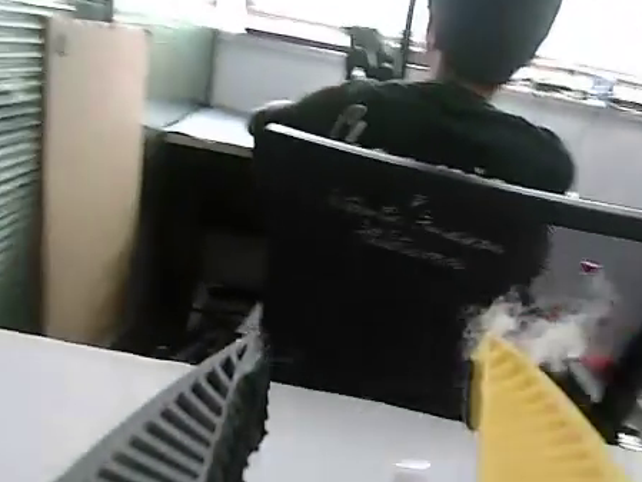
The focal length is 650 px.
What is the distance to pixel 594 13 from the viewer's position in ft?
6.368

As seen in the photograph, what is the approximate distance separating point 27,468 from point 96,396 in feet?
0.245

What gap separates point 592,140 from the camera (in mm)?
2072

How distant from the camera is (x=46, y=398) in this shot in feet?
1.412

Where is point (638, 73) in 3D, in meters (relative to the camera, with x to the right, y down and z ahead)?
(0.977, -0.516, 2.001)

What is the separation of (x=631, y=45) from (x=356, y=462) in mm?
1932

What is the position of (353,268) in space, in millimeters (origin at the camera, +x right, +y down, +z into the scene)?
(33, 27, 652)

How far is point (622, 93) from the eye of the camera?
203.2 centimetres

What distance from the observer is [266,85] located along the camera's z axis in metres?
2.081

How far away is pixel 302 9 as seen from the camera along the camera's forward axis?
201.5 cm

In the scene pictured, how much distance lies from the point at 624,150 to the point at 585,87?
0.795 feet

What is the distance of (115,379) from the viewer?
0.468 meters

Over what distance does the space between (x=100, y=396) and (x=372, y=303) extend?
301mm

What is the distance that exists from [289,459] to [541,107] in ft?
6.022

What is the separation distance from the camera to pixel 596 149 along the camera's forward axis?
81.98 inches

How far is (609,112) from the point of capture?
2.036 meters

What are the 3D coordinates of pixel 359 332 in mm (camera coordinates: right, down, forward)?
(40, 95, 682)
